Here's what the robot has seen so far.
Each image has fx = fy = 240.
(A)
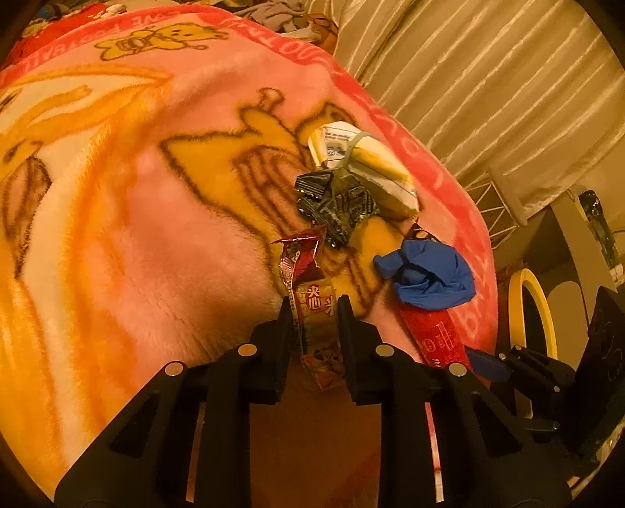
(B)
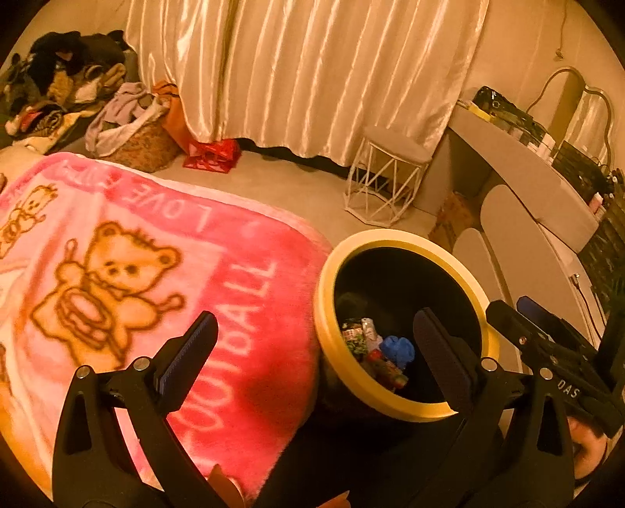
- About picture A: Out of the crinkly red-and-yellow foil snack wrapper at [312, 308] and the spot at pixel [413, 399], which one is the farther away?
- the crinkly red-and-yellow foil snack wrapper at [312, 308]
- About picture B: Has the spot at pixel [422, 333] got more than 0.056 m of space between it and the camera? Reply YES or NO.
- YES
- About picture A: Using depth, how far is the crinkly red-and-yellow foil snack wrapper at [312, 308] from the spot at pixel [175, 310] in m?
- 0.060 m
